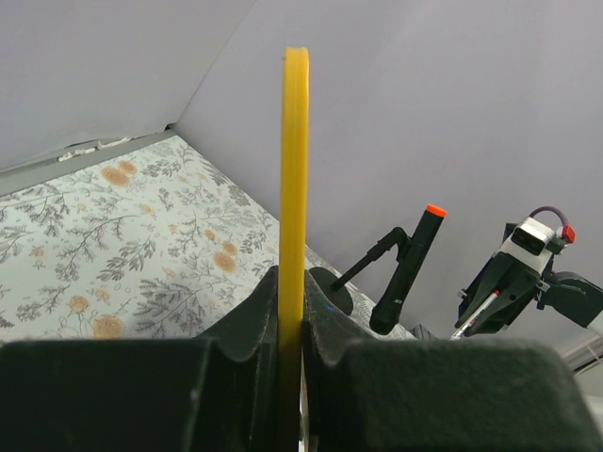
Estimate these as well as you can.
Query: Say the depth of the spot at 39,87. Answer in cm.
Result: 39.7 cm.
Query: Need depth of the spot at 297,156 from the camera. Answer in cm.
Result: 8.9 cm.
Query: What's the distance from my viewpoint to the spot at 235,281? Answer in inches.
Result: 21.9 in.
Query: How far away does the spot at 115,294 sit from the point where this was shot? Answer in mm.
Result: 400 mm.
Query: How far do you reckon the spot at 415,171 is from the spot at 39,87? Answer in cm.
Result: 63.6 cm.
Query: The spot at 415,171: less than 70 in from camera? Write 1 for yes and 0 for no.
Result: 1
